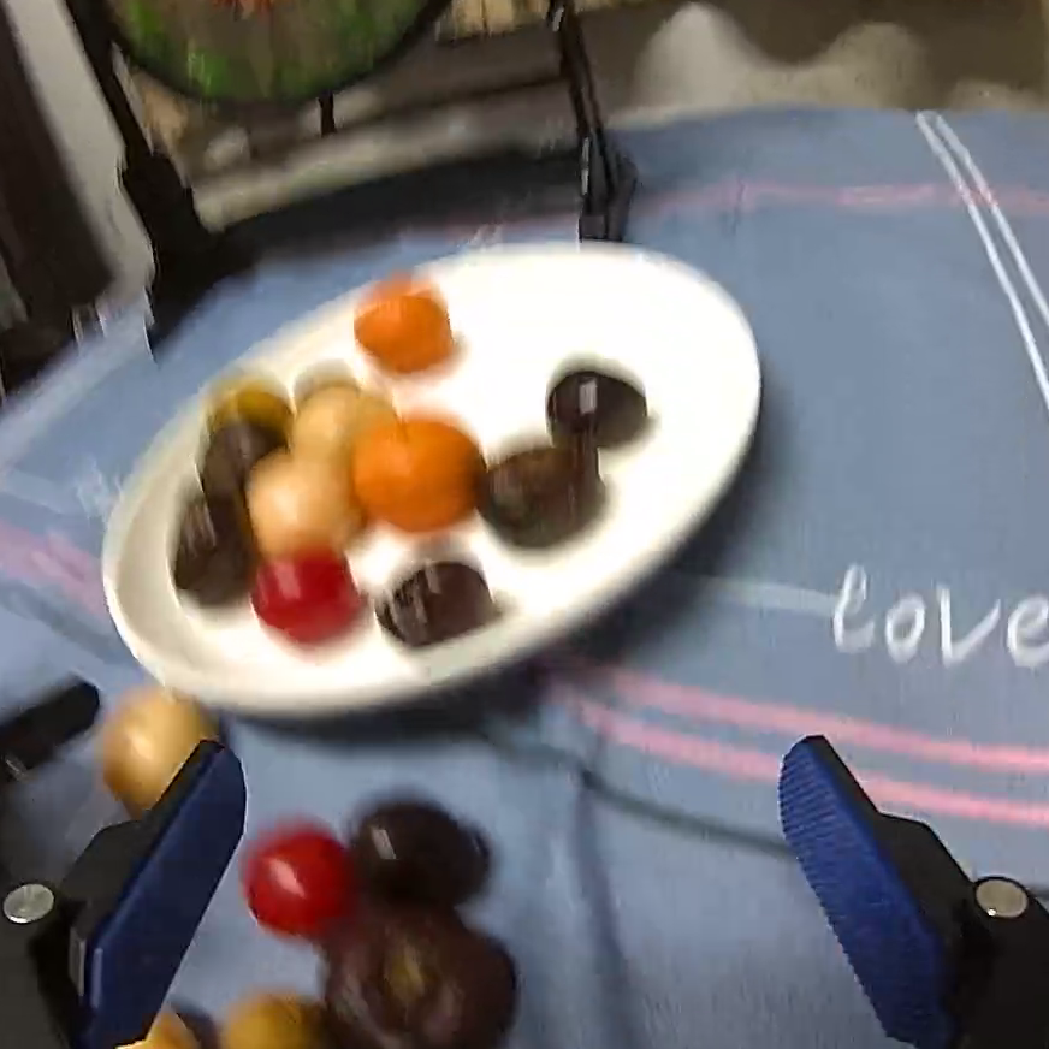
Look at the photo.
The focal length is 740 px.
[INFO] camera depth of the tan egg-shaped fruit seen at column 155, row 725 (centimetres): 20.1
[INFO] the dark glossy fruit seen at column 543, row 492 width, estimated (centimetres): 3.9
